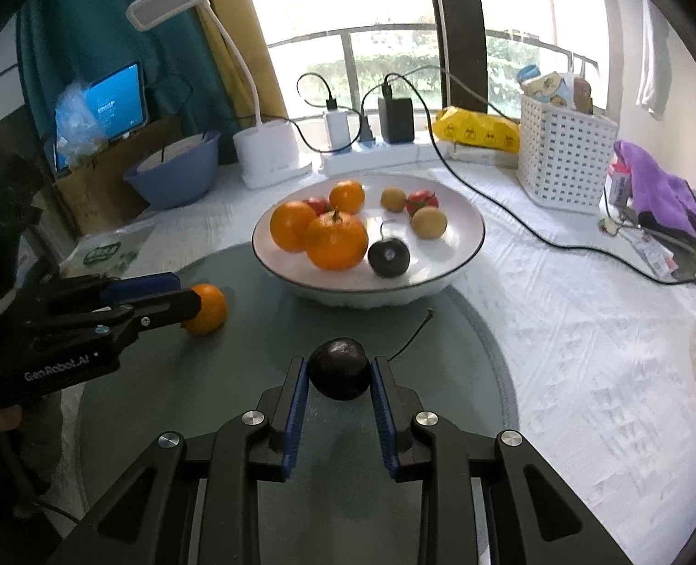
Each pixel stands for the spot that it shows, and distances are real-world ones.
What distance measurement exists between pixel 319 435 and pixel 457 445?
83mm

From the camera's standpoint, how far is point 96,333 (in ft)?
0.257

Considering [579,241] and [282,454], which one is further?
[579,241]

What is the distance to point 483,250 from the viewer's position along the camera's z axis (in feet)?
0.690

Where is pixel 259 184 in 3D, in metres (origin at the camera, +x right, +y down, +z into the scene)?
(-0.119, -0.133, 0.354)

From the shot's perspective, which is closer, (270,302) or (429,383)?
(429,383)

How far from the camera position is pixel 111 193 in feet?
1.012

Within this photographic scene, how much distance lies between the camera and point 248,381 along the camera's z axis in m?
0.152

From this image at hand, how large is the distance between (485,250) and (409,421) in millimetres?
176

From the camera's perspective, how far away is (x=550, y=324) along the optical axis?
151 millimetres

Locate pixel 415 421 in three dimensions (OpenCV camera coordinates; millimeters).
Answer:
(20, 41, 75)

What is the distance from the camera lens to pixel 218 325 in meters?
0.180

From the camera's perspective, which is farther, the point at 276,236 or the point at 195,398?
the point at 276,236

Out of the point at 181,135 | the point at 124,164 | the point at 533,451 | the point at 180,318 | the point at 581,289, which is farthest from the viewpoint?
the point at 181,135

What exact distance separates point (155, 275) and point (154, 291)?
0.037ft

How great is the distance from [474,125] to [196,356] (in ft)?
1.334

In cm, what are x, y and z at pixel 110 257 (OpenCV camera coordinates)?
(-33.3, -3.9, 29.4)

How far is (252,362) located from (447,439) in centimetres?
12.9

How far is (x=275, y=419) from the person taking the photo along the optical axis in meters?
0.076

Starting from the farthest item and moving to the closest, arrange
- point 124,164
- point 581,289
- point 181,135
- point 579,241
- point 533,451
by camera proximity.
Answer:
point 181,135
point 124,164
point 579,241
point 581,289
point 533,451

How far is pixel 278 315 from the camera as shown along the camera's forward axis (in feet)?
0.612

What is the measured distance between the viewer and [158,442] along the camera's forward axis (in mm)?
57

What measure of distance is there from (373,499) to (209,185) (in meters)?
0.424
